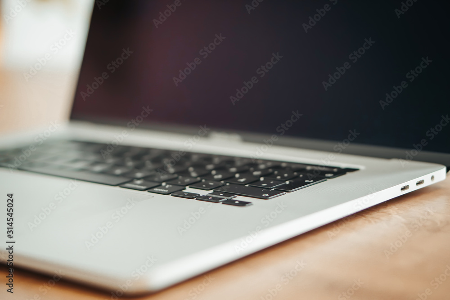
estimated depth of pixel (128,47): 0.581 m
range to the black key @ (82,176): 0.416 m
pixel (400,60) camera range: 0.437 m
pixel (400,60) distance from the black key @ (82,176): 0.227 m
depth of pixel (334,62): 0.464 m
